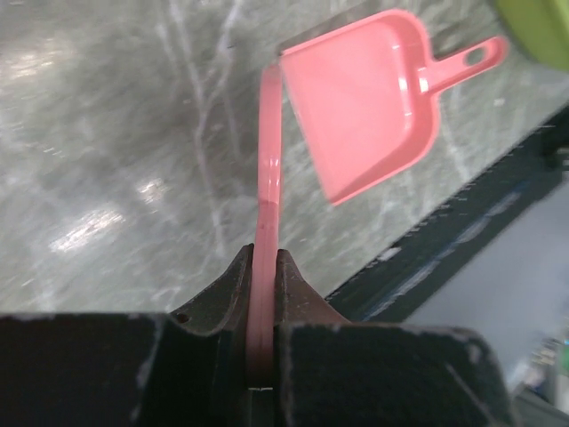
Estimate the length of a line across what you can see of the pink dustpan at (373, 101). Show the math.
Actual size ≈ 20.5 cm
Opposite edges: (302, 130), (506, 49)
Size in pixels = √((506 - 302)² + (130 - 49)²) = 219 px
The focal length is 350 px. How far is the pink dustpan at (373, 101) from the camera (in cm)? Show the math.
Distance from the camera = focal length × actual size / size in pixels = 350 × 20.5 / 219 = 32.8 cm
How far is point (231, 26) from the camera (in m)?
0.25
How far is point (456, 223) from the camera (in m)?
0.45
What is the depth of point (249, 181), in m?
0.29
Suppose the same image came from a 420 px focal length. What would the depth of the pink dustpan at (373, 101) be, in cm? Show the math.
Distance from the camera = focal length × actual size / size in pixels = 420 × 20.5 / 219 = 39.3 cm
